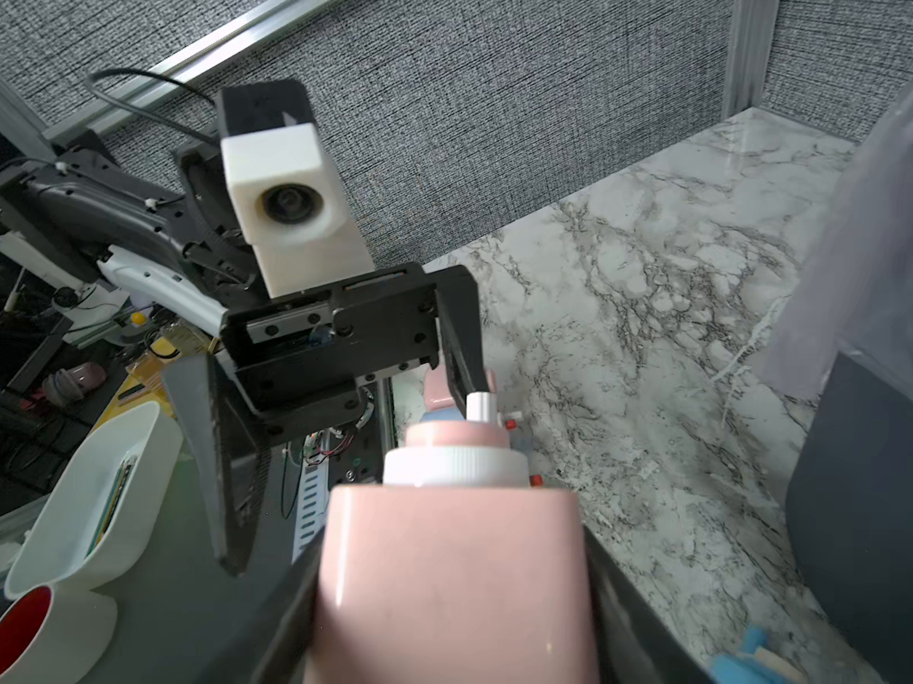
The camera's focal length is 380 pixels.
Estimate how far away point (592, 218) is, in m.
0.625
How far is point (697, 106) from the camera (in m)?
0.700
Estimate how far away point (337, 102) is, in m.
0.597
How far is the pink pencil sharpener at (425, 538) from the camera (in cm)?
7.8
